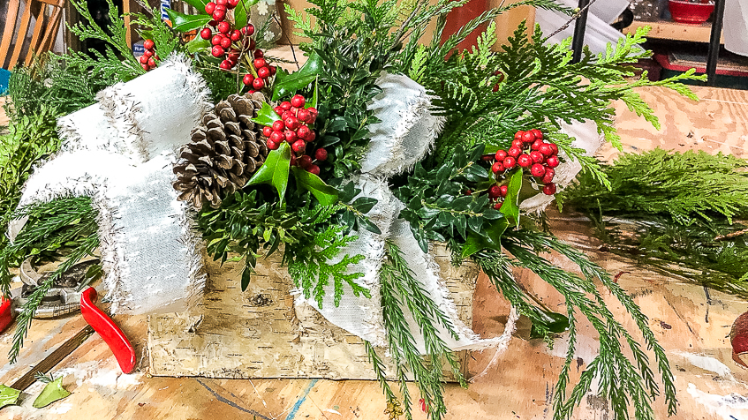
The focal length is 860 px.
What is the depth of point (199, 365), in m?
0.761
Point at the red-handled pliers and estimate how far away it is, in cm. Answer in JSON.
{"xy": [46, 310], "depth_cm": 82.5}
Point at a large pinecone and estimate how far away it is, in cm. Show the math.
Position in the image: (222, 152)
Edge pixels: (190, 203), (258, 93)
Size in the image = √((258 − 190)² + (203 − 93)²) = 129 px
Real size ≈ 10.2 cm
Distance = focal length × real size ÷ size in the image = 860 × 10.2 ÷ 129 = 68.0 cm
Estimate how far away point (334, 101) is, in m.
0.715
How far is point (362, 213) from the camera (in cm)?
69.3
